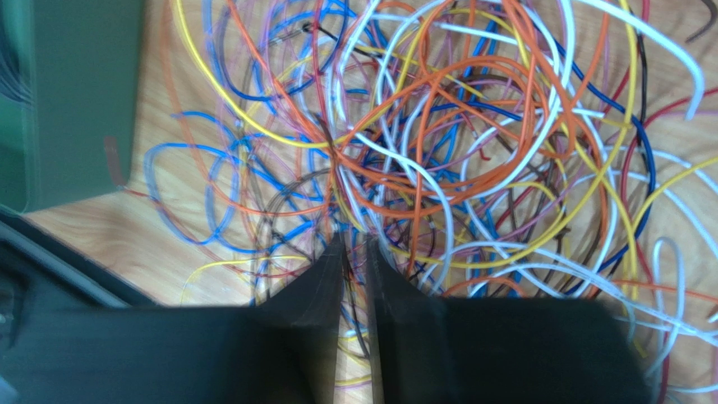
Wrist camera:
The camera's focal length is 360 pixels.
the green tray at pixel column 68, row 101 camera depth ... 18.2 centimetres
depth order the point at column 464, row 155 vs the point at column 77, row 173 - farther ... The point at column 77, row 173
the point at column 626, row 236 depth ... 15.3 centimetres
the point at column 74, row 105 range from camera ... 18.6 centimetres
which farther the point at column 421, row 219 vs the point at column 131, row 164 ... The point at column 131, row 164
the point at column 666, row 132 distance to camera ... 14.6 centimetres
